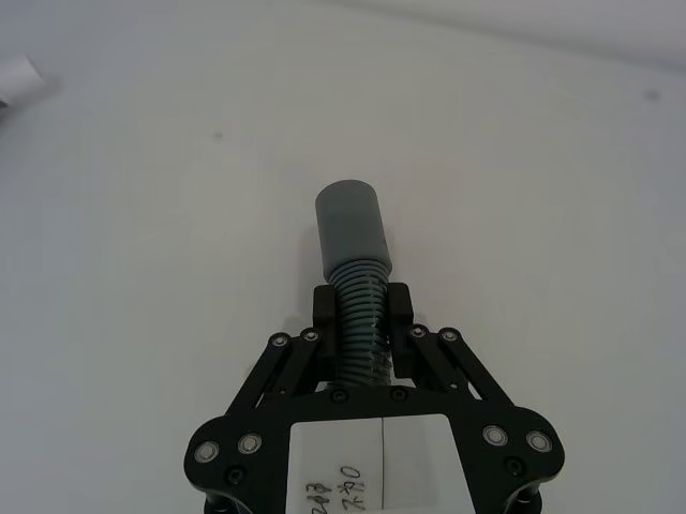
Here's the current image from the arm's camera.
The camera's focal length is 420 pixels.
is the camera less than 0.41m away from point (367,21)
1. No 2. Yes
2
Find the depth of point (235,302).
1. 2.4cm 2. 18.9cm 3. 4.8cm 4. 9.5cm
2
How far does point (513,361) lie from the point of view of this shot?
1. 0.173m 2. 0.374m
1
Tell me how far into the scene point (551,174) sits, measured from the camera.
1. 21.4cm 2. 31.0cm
1
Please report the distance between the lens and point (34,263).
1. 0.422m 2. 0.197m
2
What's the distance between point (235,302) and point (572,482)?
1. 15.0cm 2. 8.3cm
1
